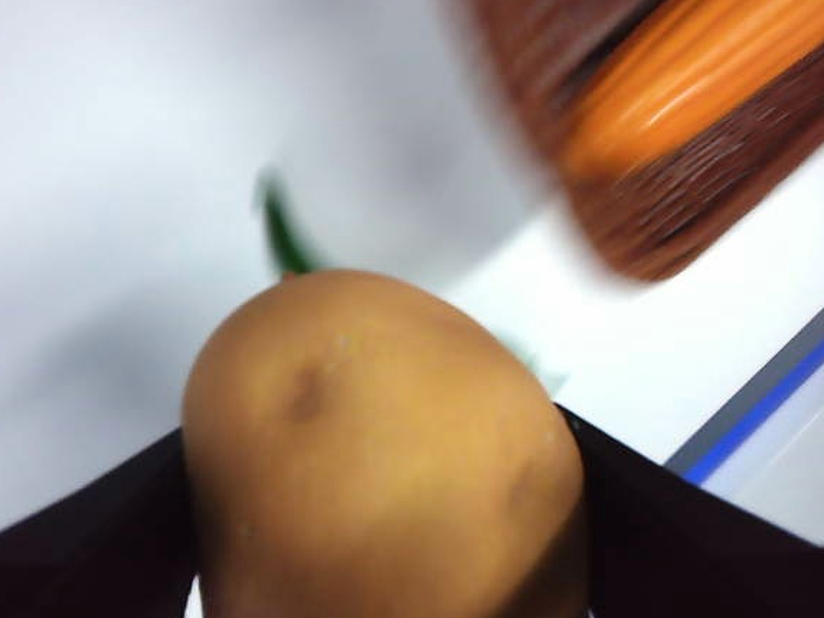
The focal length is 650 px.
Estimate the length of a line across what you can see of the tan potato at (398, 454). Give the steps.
True size ≈ 6.2 cm
Edge pixels: (188, 460), (577, 450)
Size in pixels = sqrt((577 - 188)^2 + (460 - 450)^2) = 389 px
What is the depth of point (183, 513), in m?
0.108
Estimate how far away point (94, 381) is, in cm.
27.8
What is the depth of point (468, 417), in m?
0.094
